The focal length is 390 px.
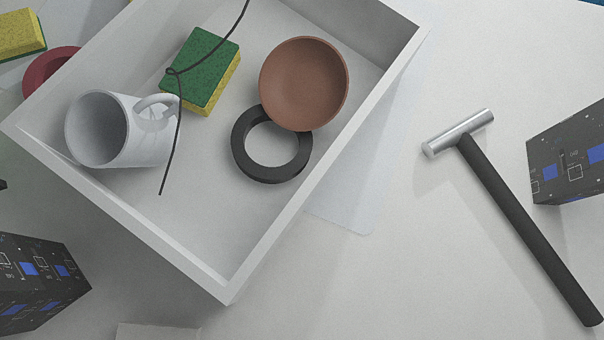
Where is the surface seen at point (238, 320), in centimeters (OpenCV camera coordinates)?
(-7.8, 18.5, 48.0)

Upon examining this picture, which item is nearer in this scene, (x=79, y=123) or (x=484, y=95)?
(x=79, y=123)

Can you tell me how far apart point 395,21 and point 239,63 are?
0.744 feet

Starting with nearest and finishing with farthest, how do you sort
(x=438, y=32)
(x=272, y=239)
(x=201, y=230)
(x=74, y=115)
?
(x=272, y=239), (x=74, y=115), (x=201, y=230), (x=438, y=32)

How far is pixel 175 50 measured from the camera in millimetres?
568

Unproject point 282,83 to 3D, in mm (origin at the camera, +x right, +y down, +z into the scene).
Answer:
(-26, -118, 534)

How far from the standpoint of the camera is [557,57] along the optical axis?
24.68 inches

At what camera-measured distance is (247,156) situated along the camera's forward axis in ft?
1.67

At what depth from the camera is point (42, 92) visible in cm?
41.5

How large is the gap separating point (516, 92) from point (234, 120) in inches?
16.99

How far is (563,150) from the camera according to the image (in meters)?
0.50

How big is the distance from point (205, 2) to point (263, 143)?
22.1 cm

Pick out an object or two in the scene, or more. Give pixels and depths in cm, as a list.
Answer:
- hammer (512,209): 52.3 cm
- sponge (205,75): 52.3 cm

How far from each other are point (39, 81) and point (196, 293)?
0.36 m

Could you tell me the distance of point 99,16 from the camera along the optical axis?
1.905 feet

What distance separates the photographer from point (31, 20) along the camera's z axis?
0.54 m

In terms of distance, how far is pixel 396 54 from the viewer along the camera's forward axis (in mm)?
544
